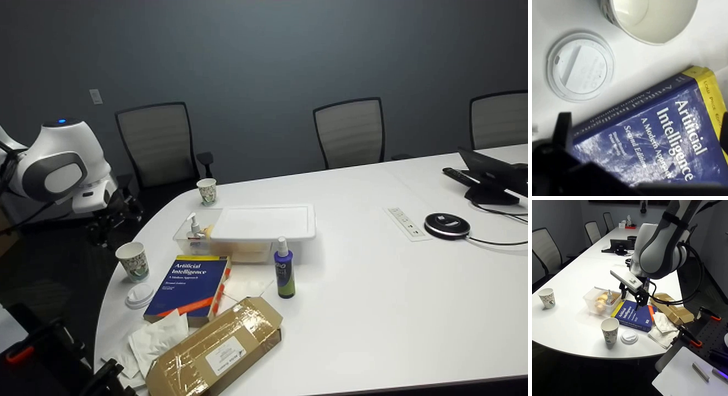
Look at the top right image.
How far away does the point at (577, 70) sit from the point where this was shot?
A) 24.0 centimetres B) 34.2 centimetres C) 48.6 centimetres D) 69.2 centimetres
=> B)
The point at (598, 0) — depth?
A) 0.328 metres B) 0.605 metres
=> A)
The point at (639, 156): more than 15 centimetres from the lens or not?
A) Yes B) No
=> A)
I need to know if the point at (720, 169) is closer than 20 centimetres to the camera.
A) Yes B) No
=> B)
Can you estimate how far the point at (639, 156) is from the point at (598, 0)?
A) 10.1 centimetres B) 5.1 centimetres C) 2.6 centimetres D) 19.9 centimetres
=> D)
